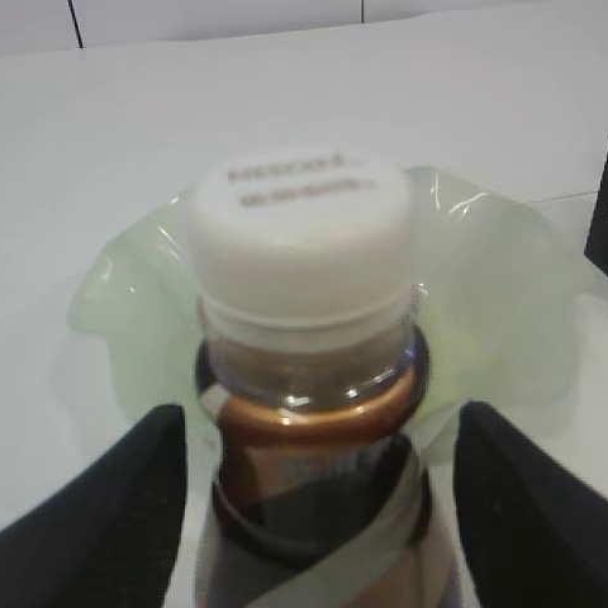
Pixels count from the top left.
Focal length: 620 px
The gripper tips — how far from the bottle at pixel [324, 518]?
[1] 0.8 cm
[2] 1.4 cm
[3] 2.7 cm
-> [3]
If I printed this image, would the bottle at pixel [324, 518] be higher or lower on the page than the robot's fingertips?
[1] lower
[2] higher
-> [1]
